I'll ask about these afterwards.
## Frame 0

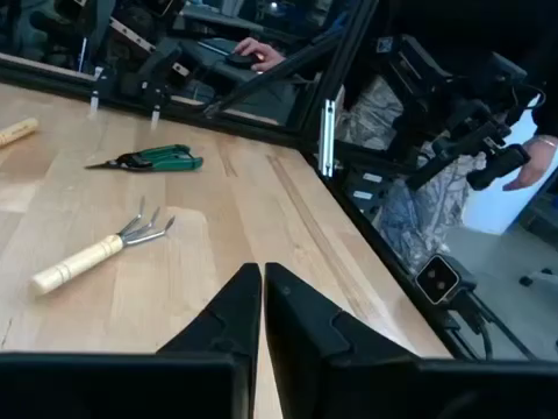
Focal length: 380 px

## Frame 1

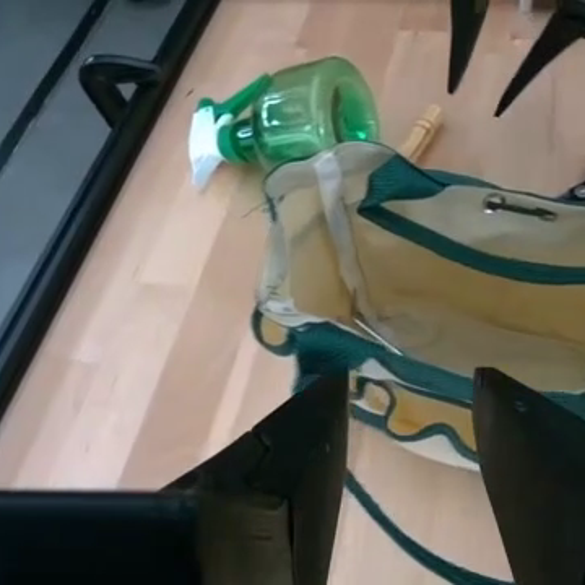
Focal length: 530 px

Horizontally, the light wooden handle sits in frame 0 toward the left.
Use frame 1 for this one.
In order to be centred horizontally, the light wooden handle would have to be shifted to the left.
